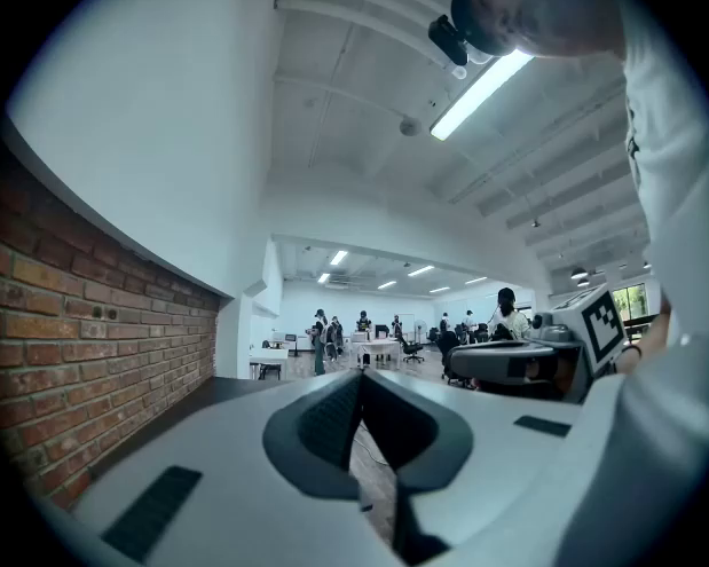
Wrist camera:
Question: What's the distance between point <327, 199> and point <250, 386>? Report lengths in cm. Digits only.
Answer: 201.7

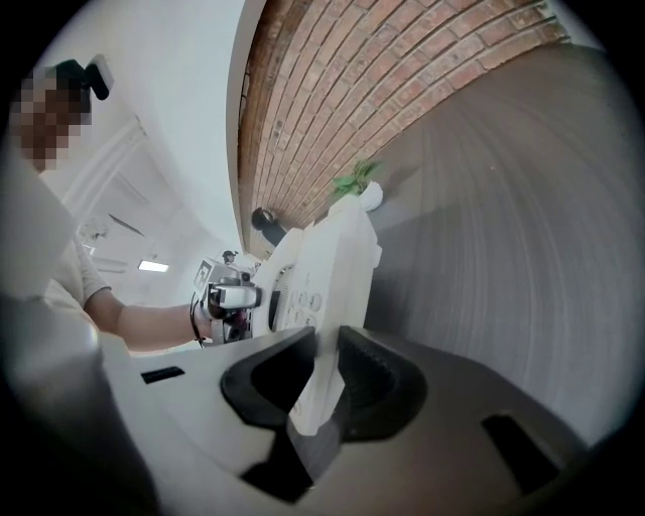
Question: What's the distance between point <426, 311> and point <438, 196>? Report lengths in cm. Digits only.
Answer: 14.6

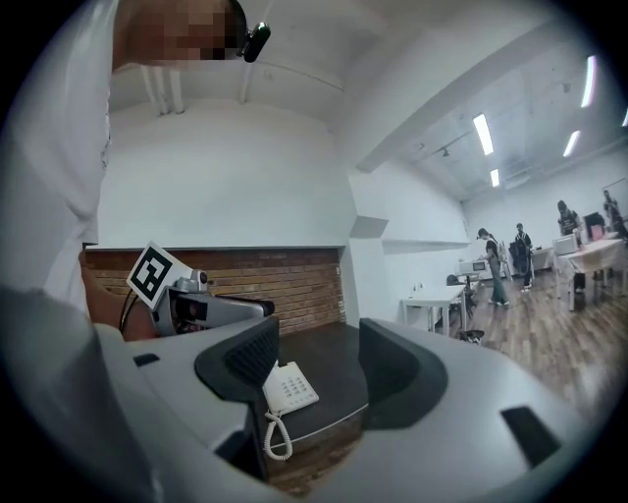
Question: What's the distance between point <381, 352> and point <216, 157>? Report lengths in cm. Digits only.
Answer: 142.1

